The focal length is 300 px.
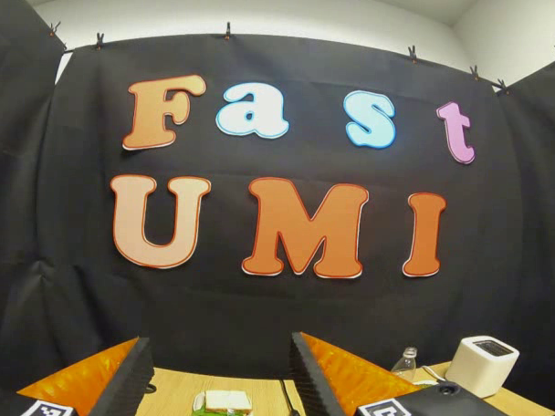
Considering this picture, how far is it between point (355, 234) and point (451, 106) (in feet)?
2.212

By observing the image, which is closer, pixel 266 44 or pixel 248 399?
pixel 248 399

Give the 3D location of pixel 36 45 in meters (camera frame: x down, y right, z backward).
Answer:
(-0.725, -0.855, -0.642)

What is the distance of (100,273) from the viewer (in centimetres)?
78.8

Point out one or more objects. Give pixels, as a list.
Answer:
- toaster (481, 364)

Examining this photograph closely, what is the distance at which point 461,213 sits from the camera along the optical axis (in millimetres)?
873

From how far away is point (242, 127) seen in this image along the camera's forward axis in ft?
2.809

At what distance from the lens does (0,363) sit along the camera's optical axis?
39.0 cm

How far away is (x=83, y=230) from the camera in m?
0.796

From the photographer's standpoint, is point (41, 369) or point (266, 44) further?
point (266, 44)

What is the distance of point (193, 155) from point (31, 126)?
1.939 ft

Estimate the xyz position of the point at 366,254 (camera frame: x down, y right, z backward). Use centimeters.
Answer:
(15.7, 27.4, -84.7)

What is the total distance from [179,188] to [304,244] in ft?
1.338

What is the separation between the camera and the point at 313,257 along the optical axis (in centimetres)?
83.3

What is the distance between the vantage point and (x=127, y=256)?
795mm

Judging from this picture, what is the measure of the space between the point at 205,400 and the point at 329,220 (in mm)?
632

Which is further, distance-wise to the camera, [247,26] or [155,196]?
[247,26]

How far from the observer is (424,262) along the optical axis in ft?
2.806
